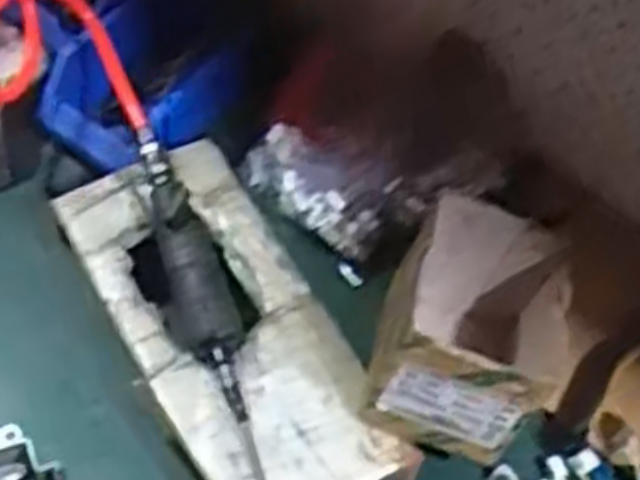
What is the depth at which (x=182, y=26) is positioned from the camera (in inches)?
37.30

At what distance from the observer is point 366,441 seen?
729 millimetres

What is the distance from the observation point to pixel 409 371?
69.0 cm

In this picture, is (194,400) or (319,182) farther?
(319,182)

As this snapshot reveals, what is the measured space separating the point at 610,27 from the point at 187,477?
0.45m

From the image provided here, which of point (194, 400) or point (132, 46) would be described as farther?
point (132, 46)

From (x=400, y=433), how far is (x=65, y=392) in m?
0.27

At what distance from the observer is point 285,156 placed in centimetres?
90.6

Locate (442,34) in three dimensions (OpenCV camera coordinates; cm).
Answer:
(9.5, -16.0, 88.3)

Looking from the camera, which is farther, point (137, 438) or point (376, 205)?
point (376, 205)

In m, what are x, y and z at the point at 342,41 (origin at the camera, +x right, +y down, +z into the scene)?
(0.019, -0.169, 0.963)

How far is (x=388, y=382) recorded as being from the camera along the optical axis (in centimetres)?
69.9

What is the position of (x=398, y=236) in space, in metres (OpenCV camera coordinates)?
(0.063, -0.002, 0.891)

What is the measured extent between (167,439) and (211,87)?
0.33 m

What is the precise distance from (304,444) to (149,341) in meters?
0.14

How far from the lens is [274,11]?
959 millimetres

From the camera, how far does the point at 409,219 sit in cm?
89.0

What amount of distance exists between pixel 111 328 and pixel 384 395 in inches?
8.98

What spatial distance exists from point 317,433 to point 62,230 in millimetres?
273

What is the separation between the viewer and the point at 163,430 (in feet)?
2.55

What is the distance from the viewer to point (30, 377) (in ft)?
2.80
